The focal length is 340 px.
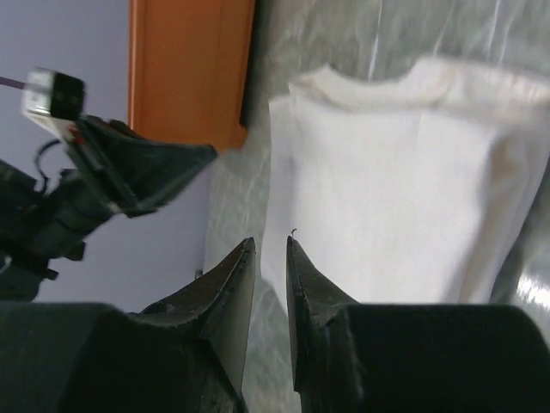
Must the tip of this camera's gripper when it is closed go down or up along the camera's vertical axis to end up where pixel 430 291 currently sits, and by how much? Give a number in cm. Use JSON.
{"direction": "down", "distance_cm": 3.0}

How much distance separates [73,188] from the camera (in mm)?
315

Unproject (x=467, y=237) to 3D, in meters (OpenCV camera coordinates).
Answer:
(0.095, 0.017, 0.172)

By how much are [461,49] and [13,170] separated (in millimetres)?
372

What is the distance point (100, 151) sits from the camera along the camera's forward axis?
304 mm

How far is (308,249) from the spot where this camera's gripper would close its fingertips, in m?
0.17

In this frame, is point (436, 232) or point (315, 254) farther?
point (315, 254)

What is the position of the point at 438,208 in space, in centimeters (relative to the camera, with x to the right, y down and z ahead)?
(8.7, 0.2, 18.6)

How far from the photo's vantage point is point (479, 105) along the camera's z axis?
0.18 metres

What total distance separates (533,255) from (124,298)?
856 millimetres

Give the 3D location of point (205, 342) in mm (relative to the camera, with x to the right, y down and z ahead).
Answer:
(-16, 29, 71)

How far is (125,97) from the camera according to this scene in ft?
2.18

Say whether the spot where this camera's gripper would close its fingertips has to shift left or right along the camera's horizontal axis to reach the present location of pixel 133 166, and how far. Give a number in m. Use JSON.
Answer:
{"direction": "left", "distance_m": 0.133}

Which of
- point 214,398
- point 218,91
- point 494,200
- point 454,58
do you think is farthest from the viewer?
point 218,91

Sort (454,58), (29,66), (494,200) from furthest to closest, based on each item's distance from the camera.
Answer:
(29,66)
(454,58)
(494,200)

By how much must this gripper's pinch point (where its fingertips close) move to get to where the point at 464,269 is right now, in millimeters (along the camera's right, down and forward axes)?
(101, 16, 27)

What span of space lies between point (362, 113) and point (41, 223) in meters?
0.31

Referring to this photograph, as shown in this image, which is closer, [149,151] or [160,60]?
[149,151]

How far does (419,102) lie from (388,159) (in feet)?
0.14

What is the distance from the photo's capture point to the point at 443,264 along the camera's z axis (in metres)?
0.18

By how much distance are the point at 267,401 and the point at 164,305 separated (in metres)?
0.46

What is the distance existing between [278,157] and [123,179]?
16.1 centimetres

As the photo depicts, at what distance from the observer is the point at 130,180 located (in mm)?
309

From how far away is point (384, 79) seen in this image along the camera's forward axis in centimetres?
25.8

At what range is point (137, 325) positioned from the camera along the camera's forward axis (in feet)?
0.14

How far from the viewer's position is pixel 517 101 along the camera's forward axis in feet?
0.55

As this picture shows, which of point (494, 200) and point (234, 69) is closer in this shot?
point (494, 200)
